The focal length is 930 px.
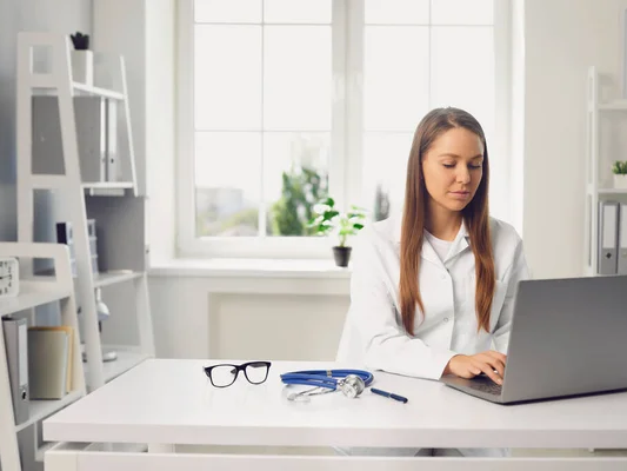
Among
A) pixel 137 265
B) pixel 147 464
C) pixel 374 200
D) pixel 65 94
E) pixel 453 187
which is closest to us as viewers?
pixel 147 464

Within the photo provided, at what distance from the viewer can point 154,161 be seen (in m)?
4.05

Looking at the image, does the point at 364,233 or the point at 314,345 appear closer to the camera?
the point at 364,233

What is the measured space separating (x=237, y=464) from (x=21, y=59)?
186 centimetres

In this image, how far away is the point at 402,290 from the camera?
2116 millimetres

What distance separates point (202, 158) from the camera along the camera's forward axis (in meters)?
4.31

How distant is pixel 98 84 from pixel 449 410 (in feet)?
7.36

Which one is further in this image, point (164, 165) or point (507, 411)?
point (164, 165)

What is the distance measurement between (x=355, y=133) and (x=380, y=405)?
2634mm

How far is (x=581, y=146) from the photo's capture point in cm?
378

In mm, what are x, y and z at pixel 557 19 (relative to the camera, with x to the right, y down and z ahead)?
(984, -873, 3765)

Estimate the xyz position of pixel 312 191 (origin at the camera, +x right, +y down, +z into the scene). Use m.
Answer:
(-0.01, -0.20, 4.29)

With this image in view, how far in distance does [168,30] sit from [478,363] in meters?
2.81

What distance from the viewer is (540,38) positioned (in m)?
3.78

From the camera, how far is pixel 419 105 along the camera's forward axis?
13.9ft

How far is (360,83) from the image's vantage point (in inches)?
166

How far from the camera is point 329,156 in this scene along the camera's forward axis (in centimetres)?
426

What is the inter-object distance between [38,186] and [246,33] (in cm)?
158

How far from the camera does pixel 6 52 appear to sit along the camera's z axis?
10.1 ft

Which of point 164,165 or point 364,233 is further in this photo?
point 164,165

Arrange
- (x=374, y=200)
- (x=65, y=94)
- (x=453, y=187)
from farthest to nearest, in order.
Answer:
(x=374, y=200)
(x=65, y=94)
(x=453, y=187)

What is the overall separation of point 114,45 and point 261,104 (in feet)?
2.36

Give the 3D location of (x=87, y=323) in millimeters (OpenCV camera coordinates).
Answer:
(-746, 289, 3085)
